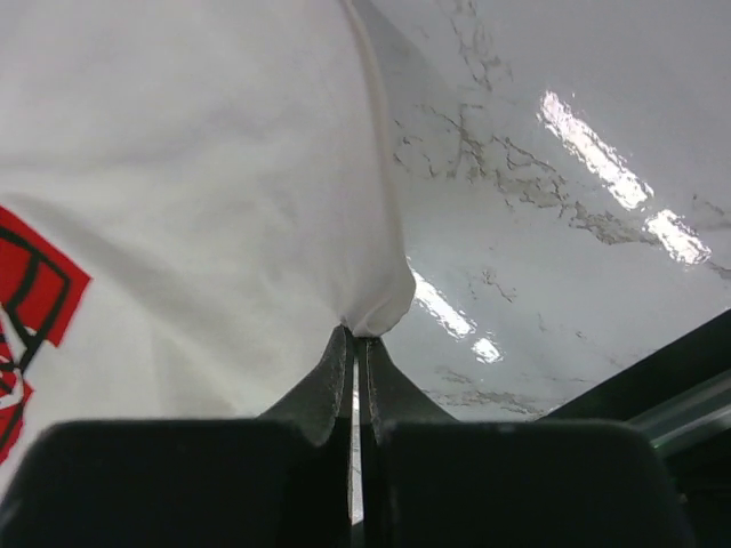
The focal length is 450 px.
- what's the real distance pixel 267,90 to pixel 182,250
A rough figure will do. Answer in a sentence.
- It's about 4 inches.
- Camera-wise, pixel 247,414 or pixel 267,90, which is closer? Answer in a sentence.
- It's pixel 267,90.
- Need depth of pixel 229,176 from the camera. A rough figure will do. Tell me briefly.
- Close to 8 inches.
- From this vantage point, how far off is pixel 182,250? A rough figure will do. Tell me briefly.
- Maybe 9 inches.
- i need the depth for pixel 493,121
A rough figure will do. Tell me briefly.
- Looks like 7 inches.
